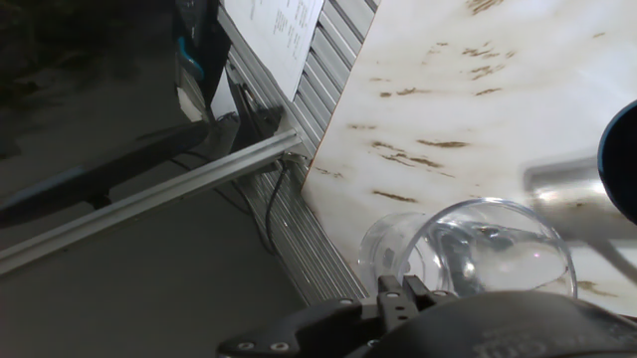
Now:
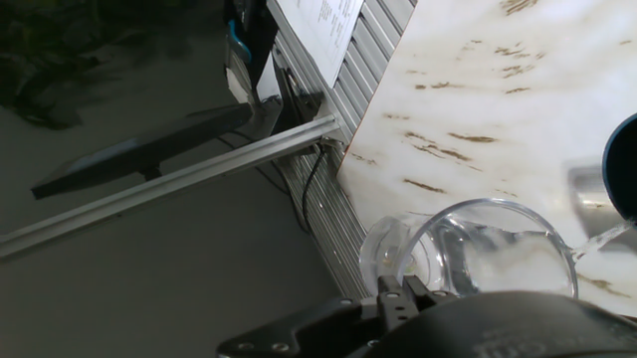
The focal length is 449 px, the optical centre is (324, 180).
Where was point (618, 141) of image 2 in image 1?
[614, 132]
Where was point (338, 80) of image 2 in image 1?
[298, 92]
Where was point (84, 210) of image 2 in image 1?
[24, 246]
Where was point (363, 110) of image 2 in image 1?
[326, 122]
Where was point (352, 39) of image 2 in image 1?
[311, 49]
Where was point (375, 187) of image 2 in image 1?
[343, 201]
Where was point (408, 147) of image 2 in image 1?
[376, 158]
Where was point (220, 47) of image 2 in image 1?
[170, 65]
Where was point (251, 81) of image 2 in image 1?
[204, 99]
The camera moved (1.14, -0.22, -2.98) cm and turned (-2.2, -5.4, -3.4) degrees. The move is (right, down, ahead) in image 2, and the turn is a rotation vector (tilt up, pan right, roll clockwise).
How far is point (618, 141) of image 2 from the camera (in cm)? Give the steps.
Match in image 1: (614, 132)
Lens distortion: small
Corrected for the turn = (614, 132) rotated by (2.2, 5.4, 3.4) degrees = (683, 130)
Shift in x = 683 − 618 = 65 px
Pixels from centre = 683 − 324 = 359 px
Depth = (focal length × move right − pixels from centre × move ahead) ÷ shift = (449 × 1.14 − 359 × (-2.98)) ÷ 65 = (511.86 − (-1069.82)) ÷ 65 = 1581.68 ÷ 65 = 24.3 cm
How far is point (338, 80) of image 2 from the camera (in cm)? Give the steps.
Match in image 1: (298, 92)
Lens distortion: small
Corrected for the turn = (298, 92) rotated by (2.2, 5.4, 3.4) degrees = (346, 74)
Shift in x = 346 − 338 = 8 px, too small to triangulate
Estimated depth ≈ 71.5 cm
